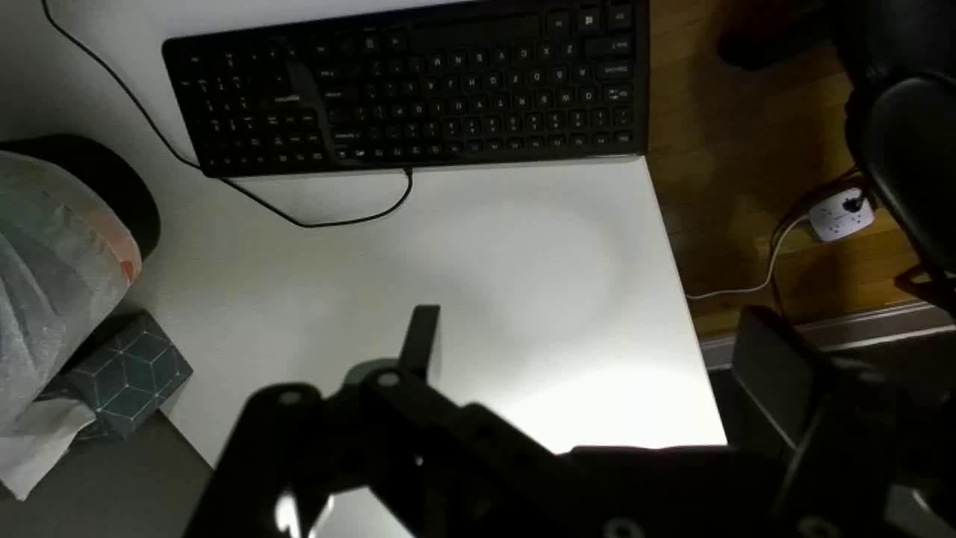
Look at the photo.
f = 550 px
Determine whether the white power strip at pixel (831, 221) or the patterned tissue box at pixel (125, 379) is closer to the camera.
the patterned tissue box
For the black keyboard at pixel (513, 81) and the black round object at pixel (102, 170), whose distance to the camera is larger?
the black round object
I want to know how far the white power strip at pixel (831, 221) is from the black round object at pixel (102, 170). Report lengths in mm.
1262 mm
